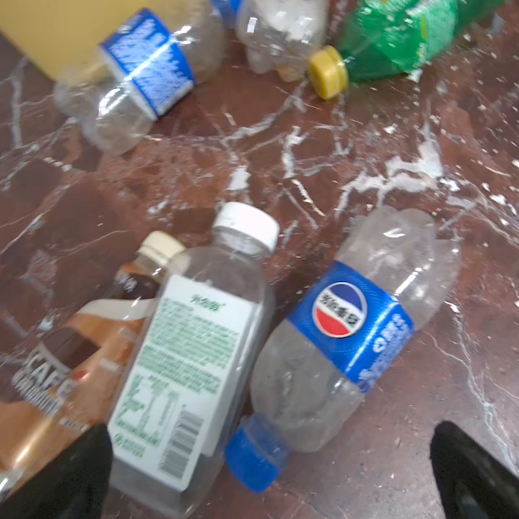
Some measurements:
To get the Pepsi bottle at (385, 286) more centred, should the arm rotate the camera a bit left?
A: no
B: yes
A
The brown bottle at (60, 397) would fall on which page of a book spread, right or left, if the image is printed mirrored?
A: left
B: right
B
